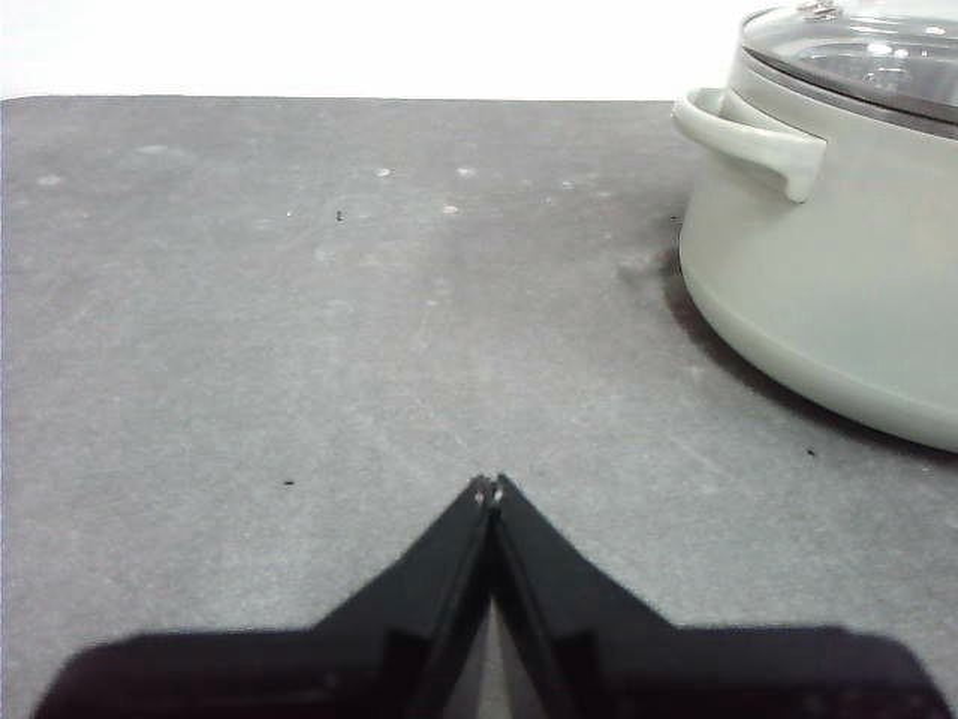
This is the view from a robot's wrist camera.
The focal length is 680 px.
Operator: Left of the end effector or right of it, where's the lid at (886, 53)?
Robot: Going by the photo, right.
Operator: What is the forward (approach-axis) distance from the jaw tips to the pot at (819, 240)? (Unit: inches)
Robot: Looks like 6 in.
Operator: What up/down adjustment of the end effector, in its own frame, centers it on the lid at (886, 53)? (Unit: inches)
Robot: You'd move 4 in up.
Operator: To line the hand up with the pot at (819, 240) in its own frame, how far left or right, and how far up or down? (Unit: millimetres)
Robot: Go 127 mm to the right and 23 mm up.
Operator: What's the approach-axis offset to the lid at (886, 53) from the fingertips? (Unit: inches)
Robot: Approx. 11 in.
